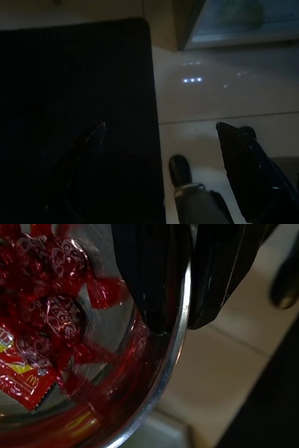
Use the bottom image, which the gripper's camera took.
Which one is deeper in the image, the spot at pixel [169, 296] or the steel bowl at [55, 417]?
The steel bowl at [55, 417].

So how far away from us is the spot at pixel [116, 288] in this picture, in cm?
14.0 centimeters.

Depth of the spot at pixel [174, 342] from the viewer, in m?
0.085 meters.

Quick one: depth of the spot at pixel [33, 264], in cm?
14.8 centimeters.

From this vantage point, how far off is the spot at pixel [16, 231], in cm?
14.6 centimeters.

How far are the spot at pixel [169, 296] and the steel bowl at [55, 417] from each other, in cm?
10.7 centimeters.

